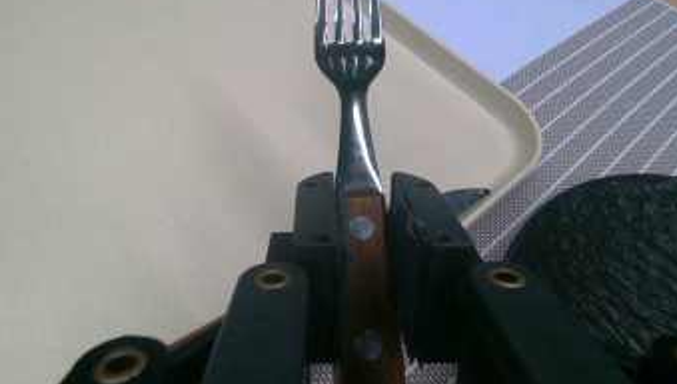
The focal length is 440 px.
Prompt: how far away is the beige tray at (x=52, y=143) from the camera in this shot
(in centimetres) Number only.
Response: 18.7

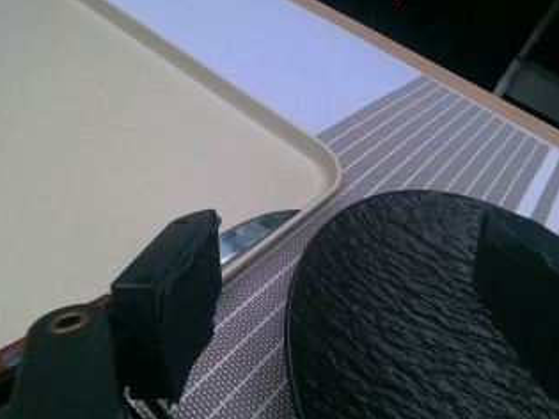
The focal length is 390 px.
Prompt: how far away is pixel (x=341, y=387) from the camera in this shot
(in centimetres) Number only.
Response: 15.0

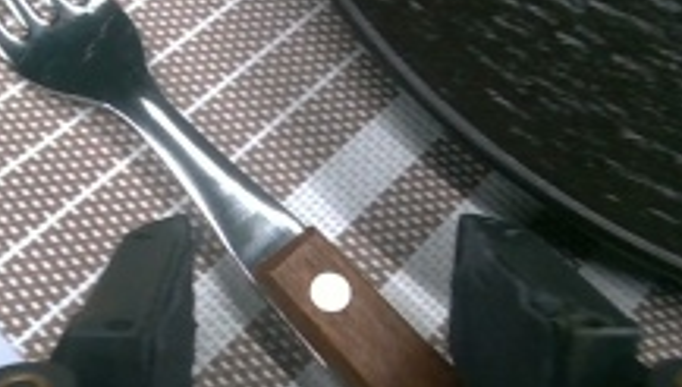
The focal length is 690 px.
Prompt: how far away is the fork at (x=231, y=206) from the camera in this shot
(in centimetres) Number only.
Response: 9.9

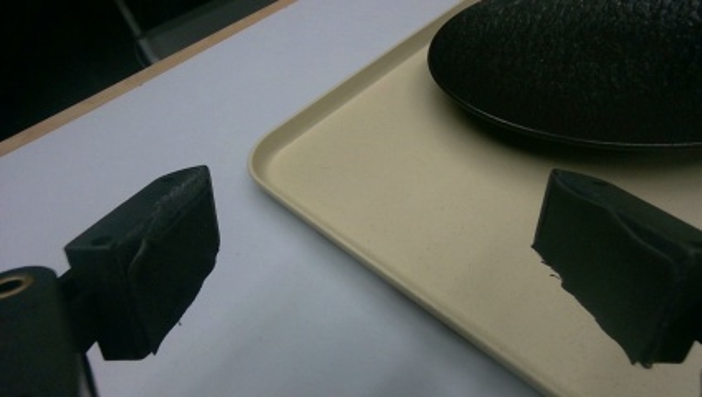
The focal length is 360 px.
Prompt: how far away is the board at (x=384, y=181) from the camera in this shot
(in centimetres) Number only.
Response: 20.4

